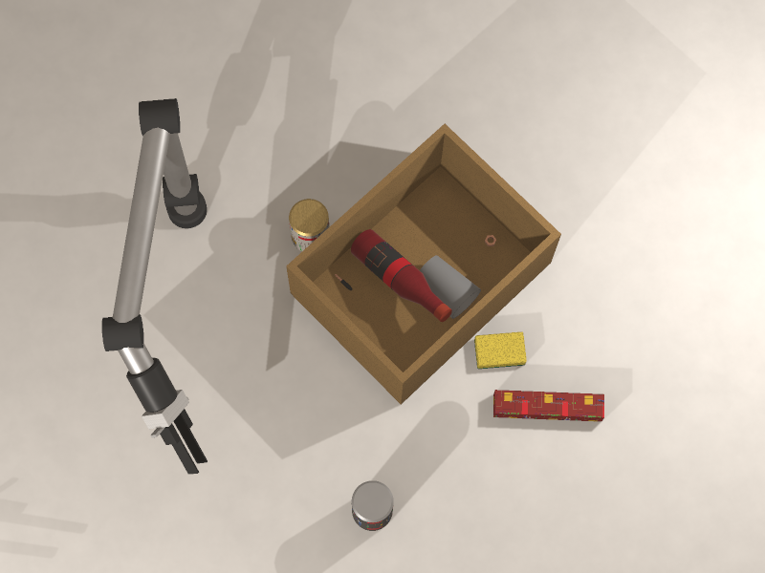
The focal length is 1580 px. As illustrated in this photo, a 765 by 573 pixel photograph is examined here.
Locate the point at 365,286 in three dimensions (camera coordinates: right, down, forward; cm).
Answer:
(-3.2, 0.1, 299.7)

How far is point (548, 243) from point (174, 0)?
930mm

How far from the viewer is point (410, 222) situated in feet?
9.963

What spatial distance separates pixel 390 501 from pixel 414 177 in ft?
2.050

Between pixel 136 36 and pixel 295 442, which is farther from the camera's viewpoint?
pixel 136 36

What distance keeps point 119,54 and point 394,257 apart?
2.329 feet

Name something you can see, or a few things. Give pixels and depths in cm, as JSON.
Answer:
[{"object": "can", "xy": [307, 222], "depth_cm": 292.1}]

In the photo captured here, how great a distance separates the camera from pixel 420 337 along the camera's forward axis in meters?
2.969

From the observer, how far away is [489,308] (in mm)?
2873

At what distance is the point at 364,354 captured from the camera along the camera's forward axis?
112.47 inches

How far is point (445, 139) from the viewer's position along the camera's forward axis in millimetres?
2938

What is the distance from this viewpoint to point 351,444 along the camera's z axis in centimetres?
291.1

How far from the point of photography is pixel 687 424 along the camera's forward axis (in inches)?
115.29

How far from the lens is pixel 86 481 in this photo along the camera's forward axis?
2.886 m

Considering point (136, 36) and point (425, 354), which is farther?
point (136, 36)

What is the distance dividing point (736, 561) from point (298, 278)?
94.1cm

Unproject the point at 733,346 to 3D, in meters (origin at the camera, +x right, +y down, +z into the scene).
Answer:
(0.661, 0.112, 2.974)
